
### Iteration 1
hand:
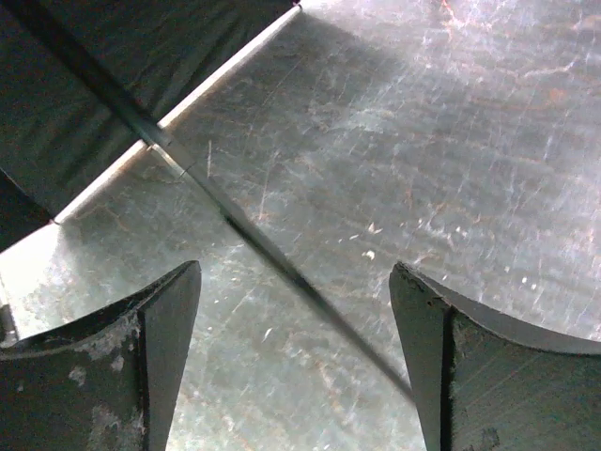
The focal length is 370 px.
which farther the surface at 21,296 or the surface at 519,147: The surface at 21,296.
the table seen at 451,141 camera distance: 33.7 cm.
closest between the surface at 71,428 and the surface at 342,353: The surface at 71,428.
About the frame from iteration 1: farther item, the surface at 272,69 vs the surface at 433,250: The surface at 272,69.

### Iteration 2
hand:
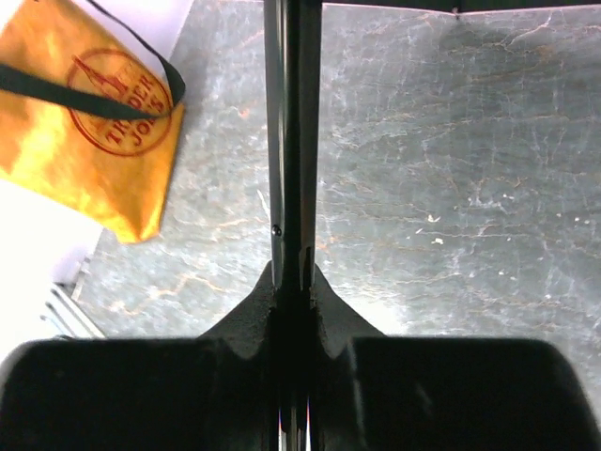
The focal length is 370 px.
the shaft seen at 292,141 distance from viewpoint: 8.1 cm.
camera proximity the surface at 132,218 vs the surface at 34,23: The surface at 34,23.
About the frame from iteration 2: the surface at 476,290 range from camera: 35.0 cm.
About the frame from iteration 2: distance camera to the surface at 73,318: 70.1 cm.
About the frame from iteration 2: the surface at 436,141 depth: 40.0 cm.
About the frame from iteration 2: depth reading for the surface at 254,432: 4.9 cm.
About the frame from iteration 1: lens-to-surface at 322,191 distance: 36.7 cm.
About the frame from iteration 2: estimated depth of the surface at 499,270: 34.4 cm.
